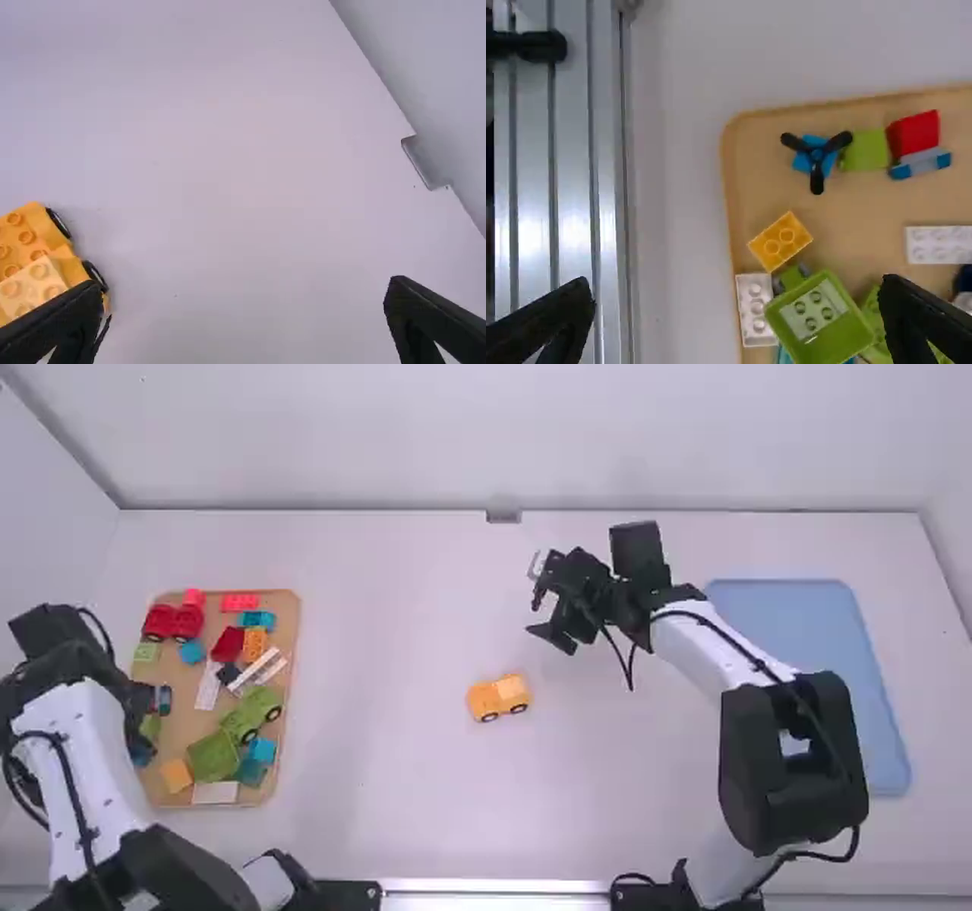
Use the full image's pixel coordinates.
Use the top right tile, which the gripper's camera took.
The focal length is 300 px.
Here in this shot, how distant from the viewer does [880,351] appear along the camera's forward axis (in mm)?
242

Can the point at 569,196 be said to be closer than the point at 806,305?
No

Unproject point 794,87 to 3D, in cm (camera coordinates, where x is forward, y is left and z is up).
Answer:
(29.5, -5.9, 9.7)

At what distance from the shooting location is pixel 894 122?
0.280 meters

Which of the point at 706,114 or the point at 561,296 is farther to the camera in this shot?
the point at 706,114

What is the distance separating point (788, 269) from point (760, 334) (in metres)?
0.064

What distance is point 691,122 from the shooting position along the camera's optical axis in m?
0.305

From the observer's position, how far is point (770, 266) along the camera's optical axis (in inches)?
10.45

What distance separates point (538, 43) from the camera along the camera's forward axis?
0.290 meters

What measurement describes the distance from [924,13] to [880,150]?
15.4 cm

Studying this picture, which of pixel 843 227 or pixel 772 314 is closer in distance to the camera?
pixel 772 314

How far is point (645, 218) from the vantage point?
1.000 ft

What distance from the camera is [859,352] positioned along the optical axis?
22.6cm

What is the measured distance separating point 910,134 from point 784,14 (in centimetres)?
17.2

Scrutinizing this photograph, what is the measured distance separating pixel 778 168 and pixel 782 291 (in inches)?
4.57

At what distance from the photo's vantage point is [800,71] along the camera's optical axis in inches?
11.62

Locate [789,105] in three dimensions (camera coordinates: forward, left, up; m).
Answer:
(0.294, -0.053, 0.079)

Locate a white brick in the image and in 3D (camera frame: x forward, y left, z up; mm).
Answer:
(755, 307), at (270, -19, -112)

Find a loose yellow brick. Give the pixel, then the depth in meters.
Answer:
(781, 241), 0.266 meters
